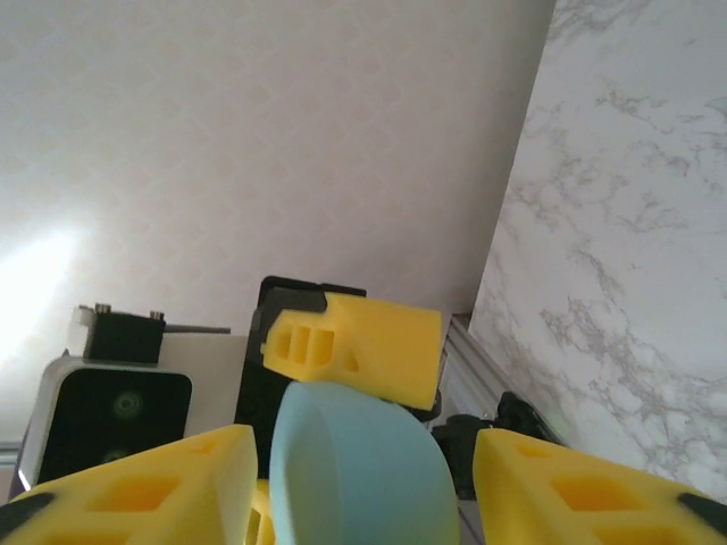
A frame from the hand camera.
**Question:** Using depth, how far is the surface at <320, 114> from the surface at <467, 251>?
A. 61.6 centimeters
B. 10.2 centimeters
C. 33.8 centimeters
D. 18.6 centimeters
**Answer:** C

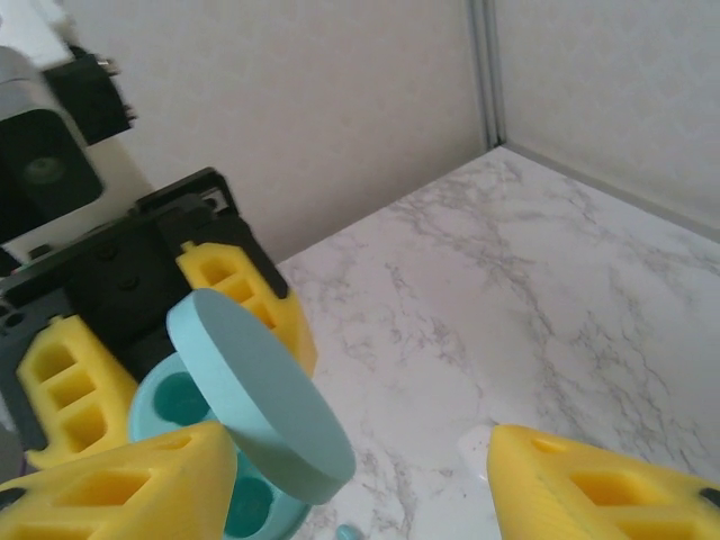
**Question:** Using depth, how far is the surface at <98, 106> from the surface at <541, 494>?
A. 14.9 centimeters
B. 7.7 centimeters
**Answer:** A

